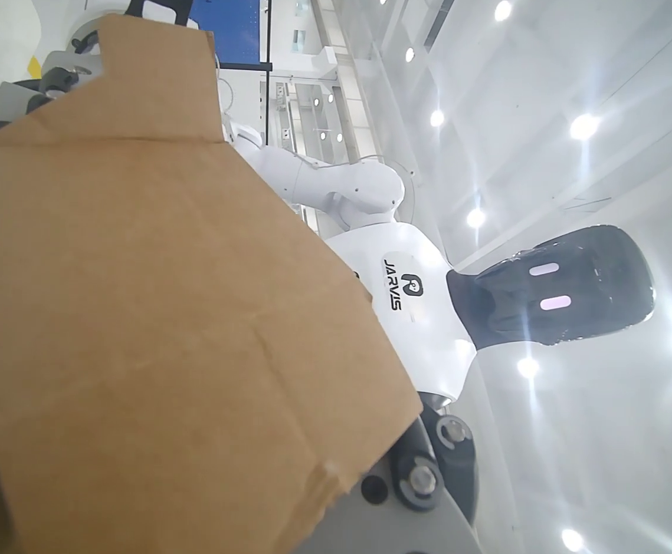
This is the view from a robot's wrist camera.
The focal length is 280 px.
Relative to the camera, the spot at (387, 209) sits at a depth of 0.5 m.
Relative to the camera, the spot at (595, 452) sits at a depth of 3.1 m.
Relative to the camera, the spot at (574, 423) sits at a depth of 3.3 m.
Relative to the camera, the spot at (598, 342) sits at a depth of 3.1 m.
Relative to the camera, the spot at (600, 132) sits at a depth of 3.3 m.
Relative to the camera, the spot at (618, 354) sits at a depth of 3.0 m.
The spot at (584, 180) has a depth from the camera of 3.5 m.
